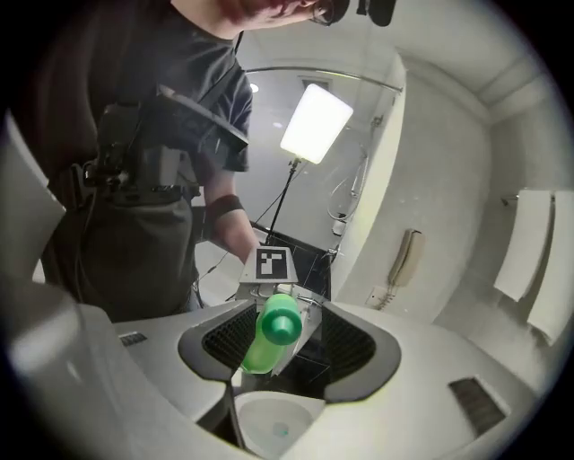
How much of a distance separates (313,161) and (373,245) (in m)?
0.63

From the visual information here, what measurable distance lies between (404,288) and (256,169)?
1.49 m

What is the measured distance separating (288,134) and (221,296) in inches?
52.46

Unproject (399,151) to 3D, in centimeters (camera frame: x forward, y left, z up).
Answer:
(38.0, -41.4, 30.0)

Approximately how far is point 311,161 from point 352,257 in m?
0.63

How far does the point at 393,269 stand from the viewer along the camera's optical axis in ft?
1.44

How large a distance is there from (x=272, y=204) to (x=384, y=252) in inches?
42.07

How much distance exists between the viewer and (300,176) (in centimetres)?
116.1

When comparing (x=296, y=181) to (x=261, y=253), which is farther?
(x=296, y=181)

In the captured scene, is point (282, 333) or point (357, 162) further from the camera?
point (357, 162)

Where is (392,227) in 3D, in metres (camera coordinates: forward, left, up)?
(0.433, -0.384, 0.014)

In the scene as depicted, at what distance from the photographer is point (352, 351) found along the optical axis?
63mm

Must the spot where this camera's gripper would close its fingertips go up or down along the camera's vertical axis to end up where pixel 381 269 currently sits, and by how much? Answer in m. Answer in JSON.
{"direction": "down", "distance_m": 0.095}

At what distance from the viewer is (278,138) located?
1.18 m

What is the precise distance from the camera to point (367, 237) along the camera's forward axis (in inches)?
18.37

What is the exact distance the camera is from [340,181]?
1014mm

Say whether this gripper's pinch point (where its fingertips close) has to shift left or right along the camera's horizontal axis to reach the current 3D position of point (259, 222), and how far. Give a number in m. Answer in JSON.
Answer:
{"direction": "left", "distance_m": 0.300}

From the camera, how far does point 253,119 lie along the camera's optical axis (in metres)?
1.21

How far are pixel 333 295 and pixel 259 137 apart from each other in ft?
4.98

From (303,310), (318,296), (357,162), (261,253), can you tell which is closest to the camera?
(261,253)

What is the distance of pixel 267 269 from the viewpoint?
0.22 metres

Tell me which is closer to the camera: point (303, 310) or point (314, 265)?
point (303, 310)

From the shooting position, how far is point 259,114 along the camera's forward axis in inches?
46.29

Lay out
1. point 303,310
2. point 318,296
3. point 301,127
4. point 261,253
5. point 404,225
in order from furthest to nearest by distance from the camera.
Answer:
point 318,296 → point 303,310 → point 301,127 → point 404,225 → point 261,253

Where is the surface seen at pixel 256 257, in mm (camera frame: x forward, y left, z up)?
(225, 56, -44)

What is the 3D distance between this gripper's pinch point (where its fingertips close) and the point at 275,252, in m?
0.13

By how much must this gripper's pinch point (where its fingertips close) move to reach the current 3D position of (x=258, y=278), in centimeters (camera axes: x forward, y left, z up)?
(9.9, 4.1, -2.2)
